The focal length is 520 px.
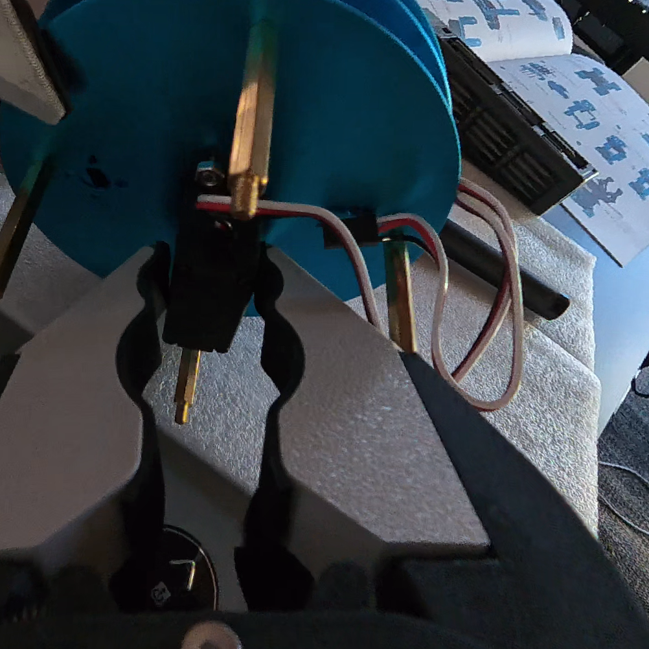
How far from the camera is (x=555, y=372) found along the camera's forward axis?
0.950 ft

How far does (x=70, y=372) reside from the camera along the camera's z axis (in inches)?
3.30

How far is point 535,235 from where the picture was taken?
1.192 ft

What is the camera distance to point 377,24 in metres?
0.102

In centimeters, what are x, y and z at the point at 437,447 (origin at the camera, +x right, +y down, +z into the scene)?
(1.5, 1.7, 8.3)

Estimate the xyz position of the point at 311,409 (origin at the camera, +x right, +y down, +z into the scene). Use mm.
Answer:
(-3, 13, 85)

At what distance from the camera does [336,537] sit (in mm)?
71

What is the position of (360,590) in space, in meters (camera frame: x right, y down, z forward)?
(0.003, 0.029, 0.062)

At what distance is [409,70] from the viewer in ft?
0.361

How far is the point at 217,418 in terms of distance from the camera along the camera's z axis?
0.574 feet

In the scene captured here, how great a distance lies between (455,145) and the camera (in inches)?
4.90

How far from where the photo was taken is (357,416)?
85 mm
